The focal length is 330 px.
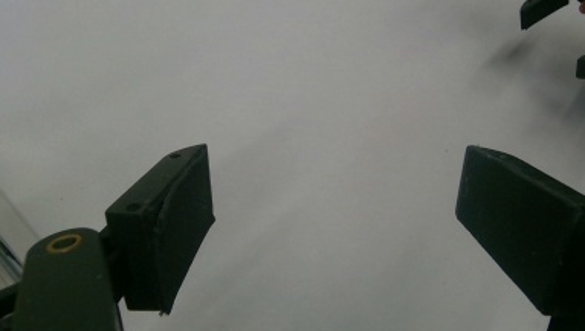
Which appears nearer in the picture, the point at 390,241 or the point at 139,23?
the point at 390,241

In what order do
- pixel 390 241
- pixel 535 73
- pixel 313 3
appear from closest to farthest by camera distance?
pixel 390 241
pixel 313 3
pixel 535 73

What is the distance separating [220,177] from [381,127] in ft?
0.399

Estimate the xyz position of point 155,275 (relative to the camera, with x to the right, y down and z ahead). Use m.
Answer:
(-0.029, 0.023, 0.071)

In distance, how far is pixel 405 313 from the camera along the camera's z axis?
18.9cm

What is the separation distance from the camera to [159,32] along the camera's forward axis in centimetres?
22.7

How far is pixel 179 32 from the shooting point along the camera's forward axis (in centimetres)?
23.2

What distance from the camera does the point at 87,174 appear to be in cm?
17.8

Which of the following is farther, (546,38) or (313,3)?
(546,38)

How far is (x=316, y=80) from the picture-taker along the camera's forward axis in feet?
0.803

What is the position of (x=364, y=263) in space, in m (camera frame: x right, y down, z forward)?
(0.042, 0.058, 0.196)

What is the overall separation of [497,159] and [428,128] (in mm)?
176

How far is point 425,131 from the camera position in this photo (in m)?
0.251

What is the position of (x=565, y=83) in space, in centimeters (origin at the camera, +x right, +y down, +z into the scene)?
(28.0, -8.5, 32.9)

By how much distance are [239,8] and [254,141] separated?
117 millimetres

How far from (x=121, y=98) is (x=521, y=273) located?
0.211 meters

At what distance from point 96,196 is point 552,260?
0.190 meters

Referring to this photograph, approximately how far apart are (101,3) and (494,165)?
0.255 m

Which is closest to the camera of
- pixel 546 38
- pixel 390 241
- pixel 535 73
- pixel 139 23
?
pixel 390 241

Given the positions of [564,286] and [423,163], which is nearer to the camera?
[564,286]

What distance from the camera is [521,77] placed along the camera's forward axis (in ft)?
1.034

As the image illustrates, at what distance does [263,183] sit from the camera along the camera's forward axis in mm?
200

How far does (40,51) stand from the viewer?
20.1 centimetres
